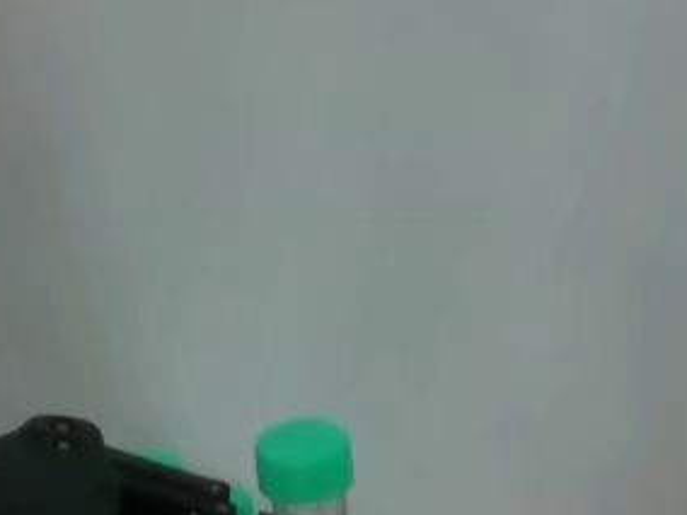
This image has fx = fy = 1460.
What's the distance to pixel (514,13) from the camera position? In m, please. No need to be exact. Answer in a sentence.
From where the picture was taken, pixel (514,13) is about 0.45m away.
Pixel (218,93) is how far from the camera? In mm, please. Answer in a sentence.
From where the picture was taken, pixel (218,93) is about 572mm away.
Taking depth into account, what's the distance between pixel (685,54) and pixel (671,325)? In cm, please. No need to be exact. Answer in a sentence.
Pixel (685,54) and pixel (671,325) sit about 8cm from each other.
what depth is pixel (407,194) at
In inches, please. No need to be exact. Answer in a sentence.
In this image, the depth of pixel (407,194) is roughly 20in.
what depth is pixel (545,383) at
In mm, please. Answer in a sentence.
The range from the camera to pixel (545,383) is 463mm.
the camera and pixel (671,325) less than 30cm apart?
Nope
